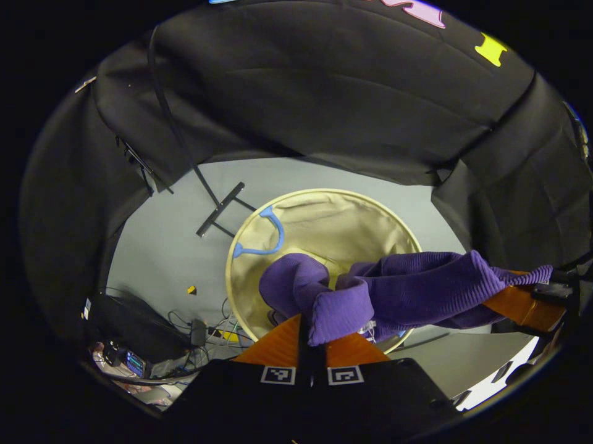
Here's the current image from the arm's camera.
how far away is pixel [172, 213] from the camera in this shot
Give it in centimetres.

74.1 centimetres

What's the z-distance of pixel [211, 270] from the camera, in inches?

26.9 inches

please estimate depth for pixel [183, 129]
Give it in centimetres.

55.5 centimetres

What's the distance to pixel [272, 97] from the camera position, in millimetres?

464 millimetres

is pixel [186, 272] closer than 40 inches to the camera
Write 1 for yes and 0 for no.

1

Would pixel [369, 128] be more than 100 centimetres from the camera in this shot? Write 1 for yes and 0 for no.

0

